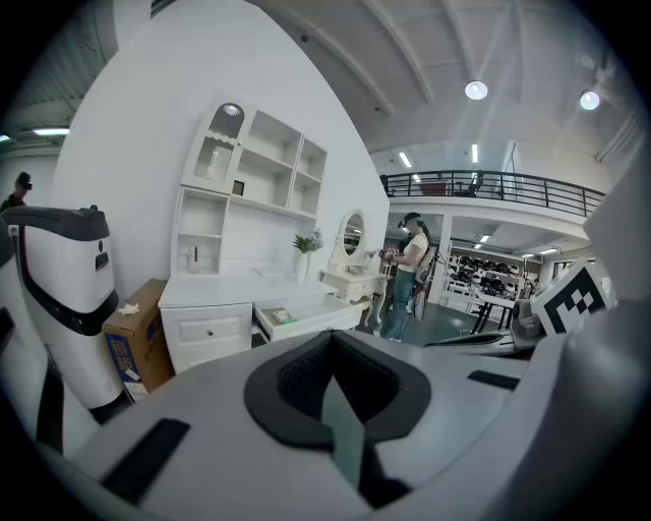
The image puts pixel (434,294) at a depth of 12.4 feet.
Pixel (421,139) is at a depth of 10.2 feet.
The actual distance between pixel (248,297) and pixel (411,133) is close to 16.5 feet.
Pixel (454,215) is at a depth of 10.8 feet.
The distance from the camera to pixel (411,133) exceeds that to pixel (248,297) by 8.0 feet.
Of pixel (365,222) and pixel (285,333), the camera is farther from pixel (365,222).
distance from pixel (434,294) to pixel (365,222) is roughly 10.8 feet
